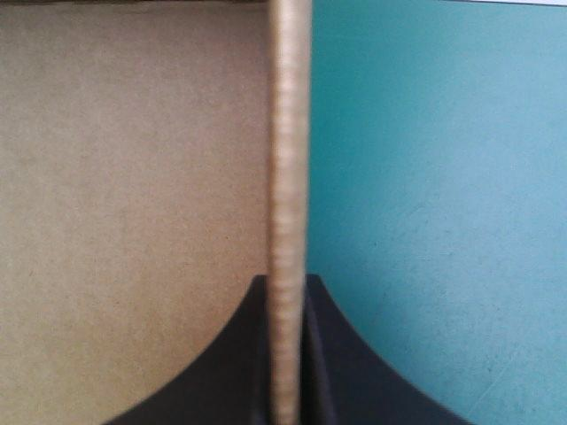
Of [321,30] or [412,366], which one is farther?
[321,30]

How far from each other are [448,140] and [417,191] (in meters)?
0.051

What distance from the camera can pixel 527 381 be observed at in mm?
280

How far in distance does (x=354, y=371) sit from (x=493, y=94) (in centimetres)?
35.0

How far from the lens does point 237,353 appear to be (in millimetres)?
80

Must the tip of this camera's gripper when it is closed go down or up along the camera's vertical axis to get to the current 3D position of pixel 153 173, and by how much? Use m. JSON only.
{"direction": "up", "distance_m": 0.039}

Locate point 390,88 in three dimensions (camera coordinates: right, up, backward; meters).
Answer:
(0.098, 0.094, -0.399)

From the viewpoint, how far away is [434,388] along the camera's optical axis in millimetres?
294

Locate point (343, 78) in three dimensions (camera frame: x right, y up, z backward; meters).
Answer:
(0.058, 0.108, -0.418)

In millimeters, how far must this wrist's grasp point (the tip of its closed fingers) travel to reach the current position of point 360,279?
225

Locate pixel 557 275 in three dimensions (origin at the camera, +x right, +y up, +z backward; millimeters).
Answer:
(186, -57, -299)

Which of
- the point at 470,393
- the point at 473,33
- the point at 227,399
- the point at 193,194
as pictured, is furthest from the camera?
the point at 473,33

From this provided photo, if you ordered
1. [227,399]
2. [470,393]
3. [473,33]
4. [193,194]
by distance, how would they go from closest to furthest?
[227,399]
[193,194]
[470,393]
[473,33]

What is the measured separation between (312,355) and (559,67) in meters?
0.374

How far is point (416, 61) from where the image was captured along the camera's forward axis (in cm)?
40.2

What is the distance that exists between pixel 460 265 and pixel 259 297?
25.8 centimetres

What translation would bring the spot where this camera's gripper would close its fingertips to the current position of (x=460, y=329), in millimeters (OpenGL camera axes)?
(121, -63, -181)

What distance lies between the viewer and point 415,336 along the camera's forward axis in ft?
1.017

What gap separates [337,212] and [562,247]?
0.160 m

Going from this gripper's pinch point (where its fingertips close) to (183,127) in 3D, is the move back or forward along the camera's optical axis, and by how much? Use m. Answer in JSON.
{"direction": "forward", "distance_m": 0.041}

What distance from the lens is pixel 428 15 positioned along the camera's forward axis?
416 millimetres

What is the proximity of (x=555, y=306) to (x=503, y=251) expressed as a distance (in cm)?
4.6

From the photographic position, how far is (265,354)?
0.081 m

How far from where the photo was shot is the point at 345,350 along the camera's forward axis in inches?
3.23

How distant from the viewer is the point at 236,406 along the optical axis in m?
0.063

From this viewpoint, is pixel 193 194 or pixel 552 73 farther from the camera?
pixel 552 73
